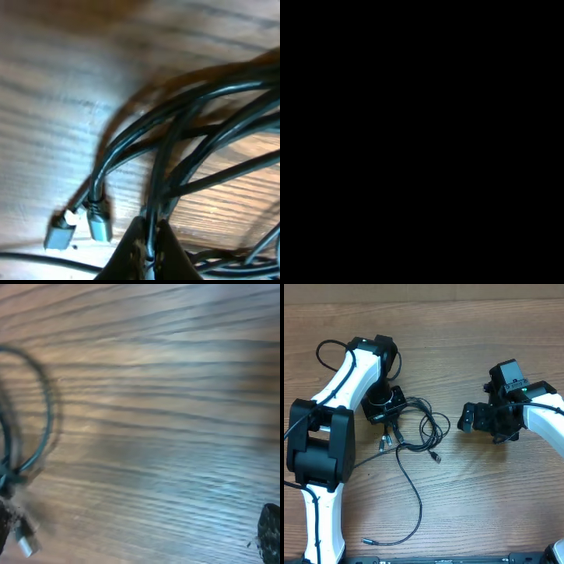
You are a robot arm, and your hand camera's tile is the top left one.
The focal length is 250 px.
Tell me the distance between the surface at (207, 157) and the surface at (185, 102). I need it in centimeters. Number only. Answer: 2.4
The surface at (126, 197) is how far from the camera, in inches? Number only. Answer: 4.7
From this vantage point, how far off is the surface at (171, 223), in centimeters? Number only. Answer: 13.7
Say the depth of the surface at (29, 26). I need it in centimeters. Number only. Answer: 6.9
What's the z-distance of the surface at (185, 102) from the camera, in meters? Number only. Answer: 0.081
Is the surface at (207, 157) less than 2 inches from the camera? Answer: no
